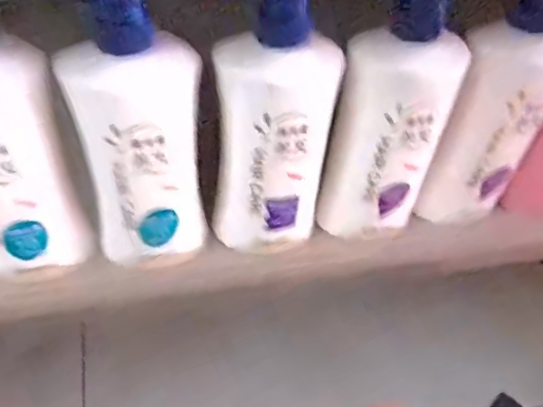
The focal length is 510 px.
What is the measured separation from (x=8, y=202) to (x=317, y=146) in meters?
0.22

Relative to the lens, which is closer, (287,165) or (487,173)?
(287,165)

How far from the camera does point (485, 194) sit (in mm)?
465

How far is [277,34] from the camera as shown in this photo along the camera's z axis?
13.33 inches

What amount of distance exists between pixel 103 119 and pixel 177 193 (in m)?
0.08

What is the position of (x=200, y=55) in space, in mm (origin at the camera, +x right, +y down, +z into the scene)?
(-48, -98, 348)

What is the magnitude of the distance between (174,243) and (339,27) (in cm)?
20.5

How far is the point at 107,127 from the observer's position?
324 mm

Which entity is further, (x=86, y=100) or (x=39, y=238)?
(x=39, y=238)

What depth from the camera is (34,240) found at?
14.83 inches

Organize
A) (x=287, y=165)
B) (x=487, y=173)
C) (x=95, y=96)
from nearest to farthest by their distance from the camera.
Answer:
(x=95, y=96)
(x=287, y=165)
(x=487, y=173)

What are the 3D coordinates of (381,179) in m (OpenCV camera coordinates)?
(0.089, -0.019, 0.413)

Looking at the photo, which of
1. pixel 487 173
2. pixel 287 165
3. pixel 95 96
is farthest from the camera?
pixel 487 173

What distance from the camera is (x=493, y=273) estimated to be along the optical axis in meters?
1.09

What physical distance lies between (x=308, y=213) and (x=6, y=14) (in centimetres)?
25.3

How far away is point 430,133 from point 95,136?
0.791 ft

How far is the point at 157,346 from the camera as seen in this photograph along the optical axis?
2.615 ft

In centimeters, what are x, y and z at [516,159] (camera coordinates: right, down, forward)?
(21.0, -3.7, 43.8)

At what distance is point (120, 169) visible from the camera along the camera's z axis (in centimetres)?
34.6

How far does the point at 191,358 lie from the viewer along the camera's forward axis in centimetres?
80.8

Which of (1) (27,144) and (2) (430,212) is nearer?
(1) (27,144)

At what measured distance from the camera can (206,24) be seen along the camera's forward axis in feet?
1.12
